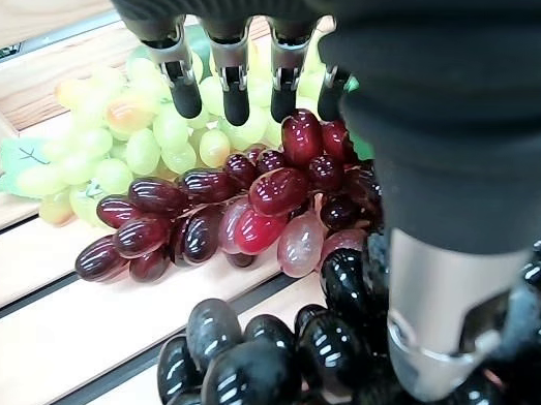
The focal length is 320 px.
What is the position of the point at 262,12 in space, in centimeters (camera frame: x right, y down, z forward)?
(-0.2, -4.8, 8.3)

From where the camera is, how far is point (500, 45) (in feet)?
0.15

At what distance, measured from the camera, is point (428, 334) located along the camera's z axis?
3.09 inches

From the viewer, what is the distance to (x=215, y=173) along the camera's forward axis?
0.20m

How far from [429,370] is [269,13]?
0.331ft

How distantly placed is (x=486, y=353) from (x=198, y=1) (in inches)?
4.40

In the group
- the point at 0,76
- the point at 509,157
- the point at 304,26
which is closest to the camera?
the point at 509,157

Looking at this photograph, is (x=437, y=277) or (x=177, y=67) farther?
(x=177, y=67)

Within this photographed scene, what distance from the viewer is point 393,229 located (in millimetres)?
75

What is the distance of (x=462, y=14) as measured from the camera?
0.05m

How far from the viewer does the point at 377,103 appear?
0.06 metres

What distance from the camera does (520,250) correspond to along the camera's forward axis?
2.49 inches

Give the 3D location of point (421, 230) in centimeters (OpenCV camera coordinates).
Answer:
(3.2, 0.6, 6.8)

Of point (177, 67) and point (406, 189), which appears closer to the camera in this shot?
point (406, 189)

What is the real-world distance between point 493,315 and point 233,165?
16.0cm

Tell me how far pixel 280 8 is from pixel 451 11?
4.6cm

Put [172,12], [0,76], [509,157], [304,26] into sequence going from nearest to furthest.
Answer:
[509,157], [172,12], [304,26], [0,76]

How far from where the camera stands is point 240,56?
16.3cm

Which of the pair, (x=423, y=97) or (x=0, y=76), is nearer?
(x=423, y=97)

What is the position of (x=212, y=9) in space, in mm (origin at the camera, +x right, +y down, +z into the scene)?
(-14, -48, 83)

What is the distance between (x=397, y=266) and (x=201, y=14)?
8.1 cm

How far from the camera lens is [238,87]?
0.585 feet

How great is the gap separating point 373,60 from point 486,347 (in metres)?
0.07
